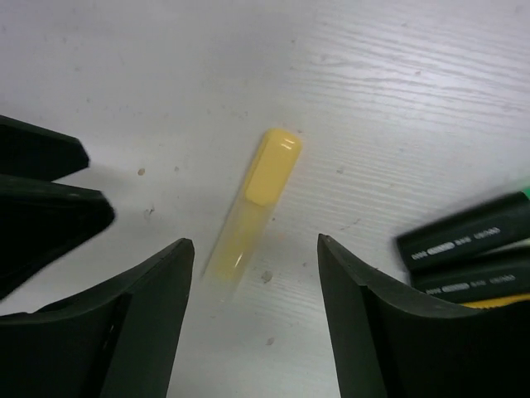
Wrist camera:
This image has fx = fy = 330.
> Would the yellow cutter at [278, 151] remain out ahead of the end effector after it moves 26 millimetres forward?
yes
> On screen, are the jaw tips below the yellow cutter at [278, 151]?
yes
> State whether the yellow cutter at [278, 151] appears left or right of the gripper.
right
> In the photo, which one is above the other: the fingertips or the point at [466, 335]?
the fingertips
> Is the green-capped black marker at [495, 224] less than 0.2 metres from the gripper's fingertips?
yes
